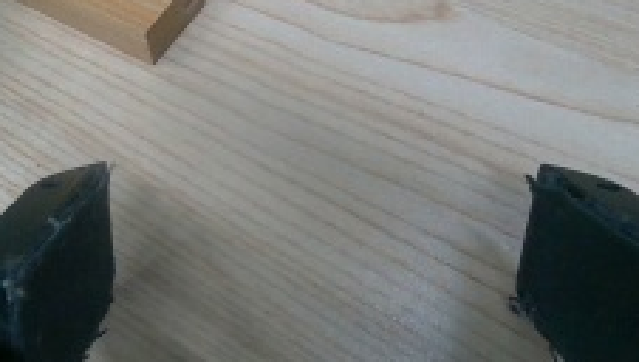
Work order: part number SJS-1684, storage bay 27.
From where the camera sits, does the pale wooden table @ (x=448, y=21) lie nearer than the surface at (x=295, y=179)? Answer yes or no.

no

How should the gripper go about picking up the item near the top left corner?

Move over so the whole item is in view, then close the fingers gently on its opposite sides.

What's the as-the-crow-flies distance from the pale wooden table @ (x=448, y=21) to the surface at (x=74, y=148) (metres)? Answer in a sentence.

The 3D distance between the pale wooden table @ (x=448, y=21) and the surface at (x=74, y=148) comes to 0.083 m.

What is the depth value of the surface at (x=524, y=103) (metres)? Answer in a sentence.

The surface at (x=524, y=103) appears at a camera distance of 0.128 m.

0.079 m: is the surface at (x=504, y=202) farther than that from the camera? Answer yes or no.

yes

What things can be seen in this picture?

Two dark gripper fingers, a pale wood-grain surface, and part of a brown wooden object.

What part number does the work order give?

SJS-1684

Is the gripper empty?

Yes, it's empty.

